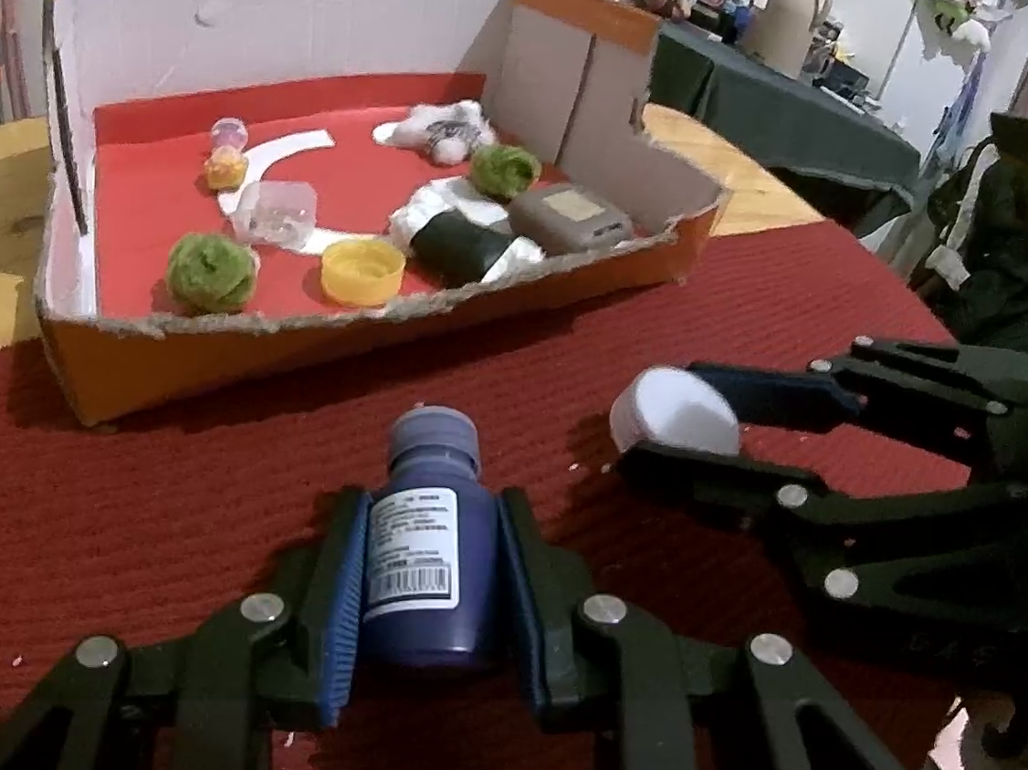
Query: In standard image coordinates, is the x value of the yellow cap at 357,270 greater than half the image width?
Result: no
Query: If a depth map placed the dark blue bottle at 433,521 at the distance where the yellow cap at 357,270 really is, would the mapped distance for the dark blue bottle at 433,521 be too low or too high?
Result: too high
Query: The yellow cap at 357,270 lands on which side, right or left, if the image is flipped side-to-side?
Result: right
